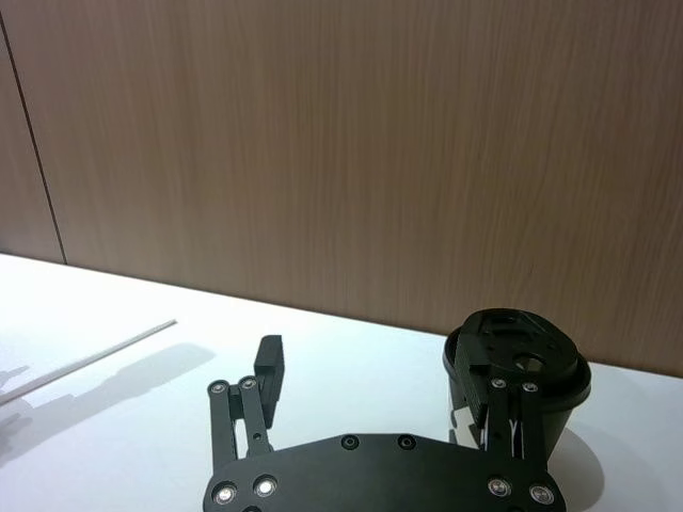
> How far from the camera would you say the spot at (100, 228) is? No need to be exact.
583 millimetres
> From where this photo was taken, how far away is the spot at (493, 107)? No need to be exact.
370 millimetres
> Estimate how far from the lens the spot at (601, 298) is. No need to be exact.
402 millimetres
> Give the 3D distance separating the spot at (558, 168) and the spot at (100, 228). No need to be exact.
573 millimetres
